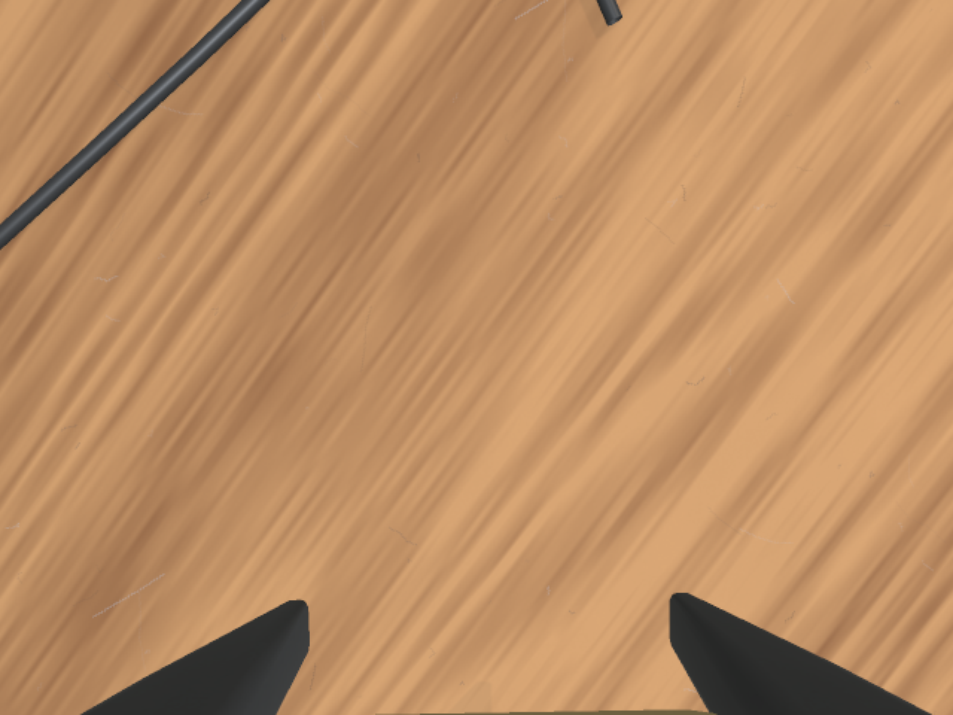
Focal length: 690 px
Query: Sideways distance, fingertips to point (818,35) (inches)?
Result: 3.0 in to the right.
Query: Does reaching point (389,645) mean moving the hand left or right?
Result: Left.
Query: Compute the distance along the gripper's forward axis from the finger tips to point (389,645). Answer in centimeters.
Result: 3.9 cm.
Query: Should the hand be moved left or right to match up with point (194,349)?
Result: Left.
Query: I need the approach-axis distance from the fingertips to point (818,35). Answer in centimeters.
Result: 3.9 cm.
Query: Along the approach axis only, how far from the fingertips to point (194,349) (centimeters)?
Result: 3.7 cm.
